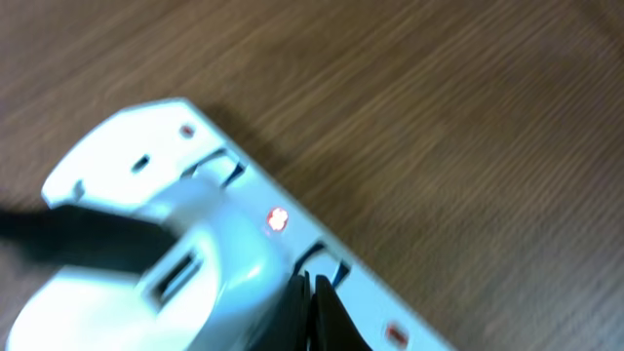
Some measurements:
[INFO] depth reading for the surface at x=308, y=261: 10.6 cm
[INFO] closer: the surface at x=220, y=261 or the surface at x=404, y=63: The surface at x=220, y=261
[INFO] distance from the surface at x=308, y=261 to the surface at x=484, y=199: 7.9 cm
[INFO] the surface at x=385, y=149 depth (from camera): 14.2 cm
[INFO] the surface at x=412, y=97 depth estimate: 14.9 cm
